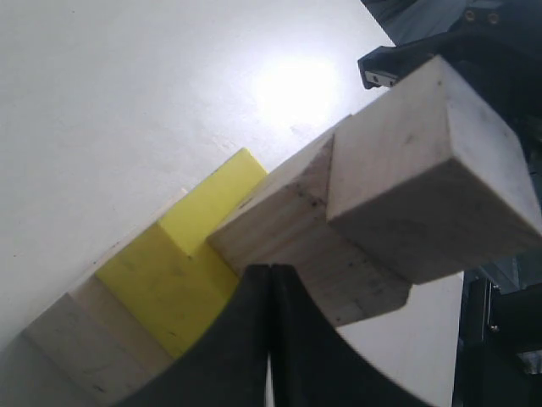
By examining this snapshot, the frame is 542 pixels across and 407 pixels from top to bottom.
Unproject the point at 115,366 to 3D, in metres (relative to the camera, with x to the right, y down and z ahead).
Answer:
(-0.068, 0.081, 0.187)

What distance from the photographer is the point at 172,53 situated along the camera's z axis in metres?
0.39

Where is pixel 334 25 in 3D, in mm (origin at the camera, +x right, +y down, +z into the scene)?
(104, -254, 667)

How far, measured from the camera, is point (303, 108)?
49.6 centimetres

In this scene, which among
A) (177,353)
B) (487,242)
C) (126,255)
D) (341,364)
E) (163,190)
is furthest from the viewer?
(163,190)

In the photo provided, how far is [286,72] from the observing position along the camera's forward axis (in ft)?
1.67

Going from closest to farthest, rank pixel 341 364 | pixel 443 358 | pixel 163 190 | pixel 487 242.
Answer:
1. pixel 341 364
2. pixel 487 242
3. pixel 163 190
4. pixel 443 358

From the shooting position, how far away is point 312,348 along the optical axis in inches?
2.99

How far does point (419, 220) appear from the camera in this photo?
0.10 m

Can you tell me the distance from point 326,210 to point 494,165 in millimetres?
42

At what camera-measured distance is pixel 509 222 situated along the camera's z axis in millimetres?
94

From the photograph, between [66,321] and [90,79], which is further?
[90,79]

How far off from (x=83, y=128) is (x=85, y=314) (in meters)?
0.16

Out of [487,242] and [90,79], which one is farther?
[90,79]

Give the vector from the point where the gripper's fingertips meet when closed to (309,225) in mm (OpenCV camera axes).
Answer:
(10, -20, 0)

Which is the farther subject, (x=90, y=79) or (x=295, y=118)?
(x=295, y=118)

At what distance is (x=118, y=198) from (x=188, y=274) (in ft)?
0.53

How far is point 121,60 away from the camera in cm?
34.5

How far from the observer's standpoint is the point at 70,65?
31.1 centimetres

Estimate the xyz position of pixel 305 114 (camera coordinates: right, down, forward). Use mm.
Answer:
(43, -84, 493)

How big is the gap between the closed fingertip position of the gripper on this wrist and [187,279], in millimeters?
41

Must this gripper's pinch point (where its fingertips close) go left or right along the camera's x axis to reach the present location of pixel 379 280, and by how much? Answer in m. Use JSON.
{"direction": "right", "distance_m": 0.030}

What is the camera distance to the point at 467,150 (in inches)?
3.57

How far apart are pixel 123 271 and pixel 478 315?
19.13 inches

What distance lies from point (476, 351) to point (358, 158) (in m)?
0.47

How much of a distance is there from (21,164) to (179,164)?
0.11m

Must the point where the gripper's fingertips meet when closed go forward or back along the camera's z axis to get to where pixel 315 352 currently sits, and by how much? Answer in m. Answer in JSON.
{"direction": "back", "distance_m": 0.045}
